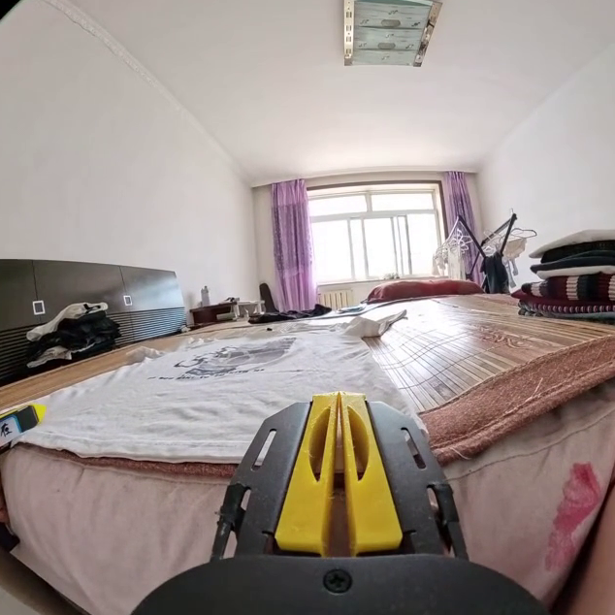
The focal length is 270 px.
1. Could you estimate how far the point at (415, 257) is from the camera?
480 cm.
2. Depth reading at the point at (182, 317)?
260 cm.
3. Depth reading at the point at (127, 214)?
210 cm.
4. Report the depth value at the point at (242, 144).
379 cm.
